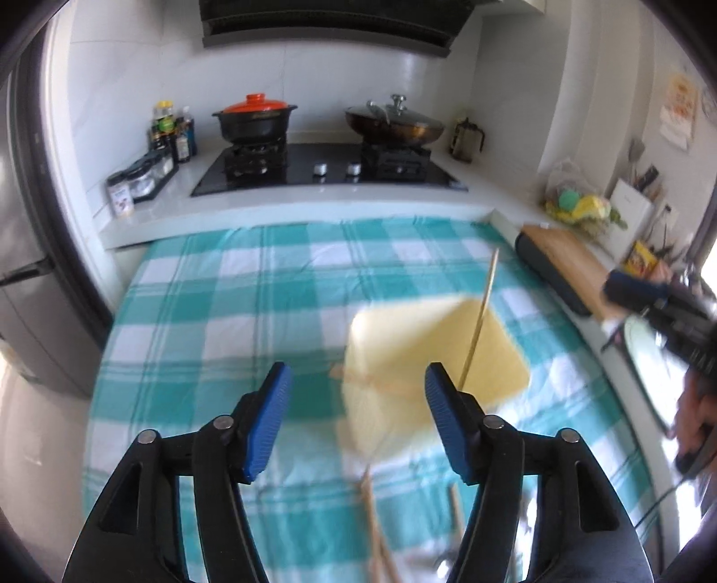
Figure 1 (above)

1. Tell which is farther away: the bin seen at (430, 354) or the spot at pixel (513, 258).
The spot at pixel (513, 258), I'd say.
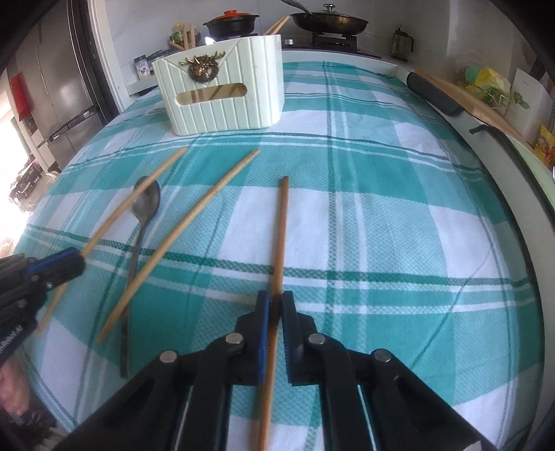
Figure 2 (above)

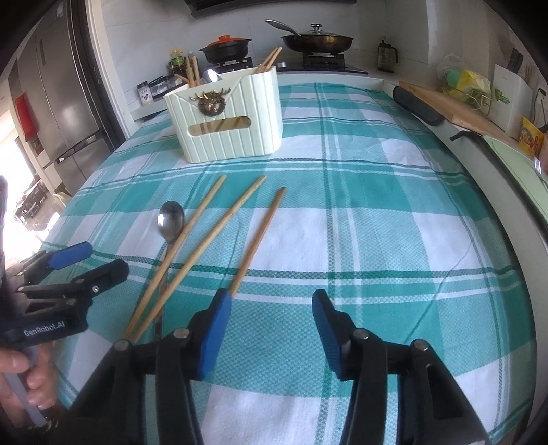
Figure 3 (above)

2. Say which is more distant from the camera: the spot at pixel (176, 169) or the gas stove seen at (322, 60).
The gas stove seen at (322, 60) is further away.
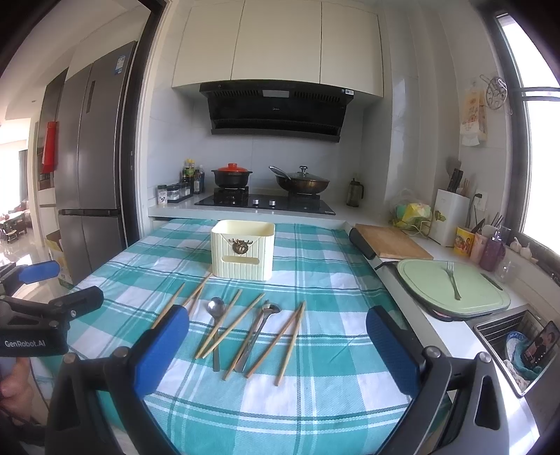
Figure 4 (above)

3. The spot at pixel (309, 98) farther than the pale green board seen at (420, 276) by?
Depth difference is 61.7 centimeters.
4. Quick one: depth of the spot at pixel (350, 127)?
Somewhere near 131.9 centimeters.
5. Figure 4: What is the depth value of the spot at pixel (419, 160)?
Somewhere near 89.6 centimeters.
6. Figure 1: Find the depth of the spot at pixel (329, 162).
73.8 centimeters, roughly.
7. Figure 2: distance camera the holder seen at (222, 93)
Estimated at 20.7 centimeters.
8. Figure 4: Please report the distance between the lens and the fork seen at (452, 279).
About 43.6 centimeters from the camera.
